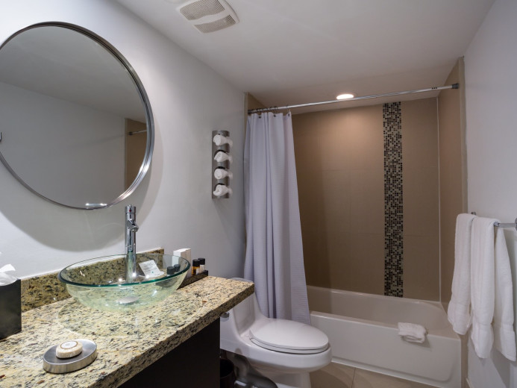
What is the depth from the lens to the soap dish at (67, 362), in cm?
71.0
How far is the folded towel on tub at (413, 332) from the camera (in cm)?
227.9
